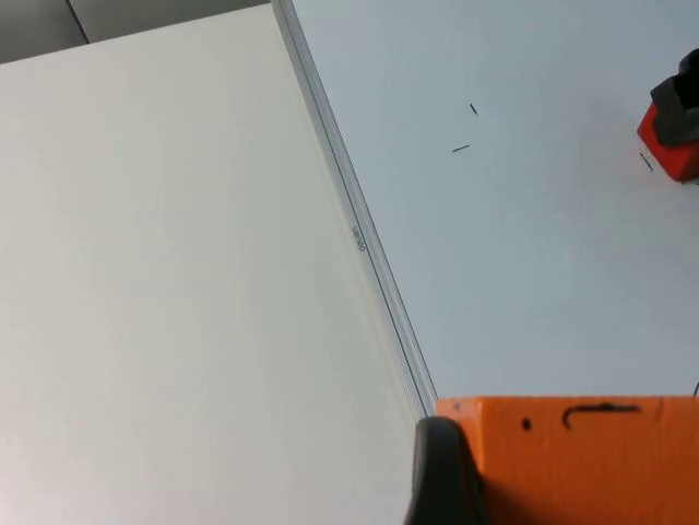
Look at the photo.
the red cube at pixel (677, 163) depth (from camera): 0.466 m.
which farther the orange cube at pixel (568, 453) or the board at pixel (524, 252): The board.
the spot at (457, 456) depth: 0.098 m.
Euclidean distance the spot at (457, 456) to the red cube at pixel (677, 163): 0.435 m.
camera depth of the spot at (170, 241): 0.497 m.
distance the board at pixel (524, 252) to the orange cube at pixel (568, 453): 0.372 m.
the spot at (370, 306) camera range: 0.456 m.
